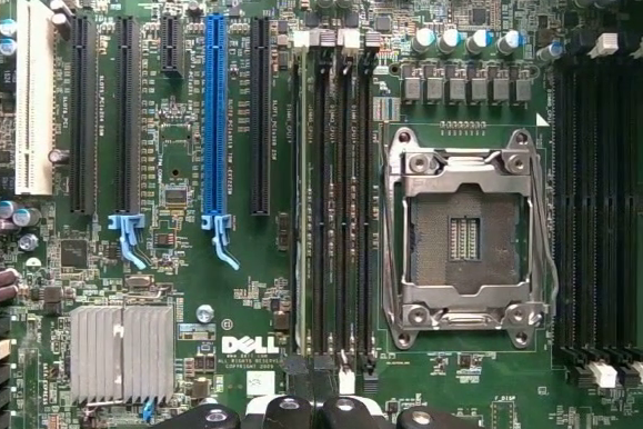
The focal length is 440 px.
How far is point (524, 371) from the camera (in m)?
0.206
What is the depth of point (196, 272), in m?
0.204
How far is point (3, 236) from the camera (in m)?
0.202
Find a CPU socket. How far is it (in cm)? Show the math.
Pixel: (468, 237)
Edges: (465, 149), (465, 329)
Apparent span = 329 - 149 = 180 px
True span ≈ 8.3 cm
Distance = focal length × true span / apparent span = 440 × 8.3 / 180 = 20.3 cm
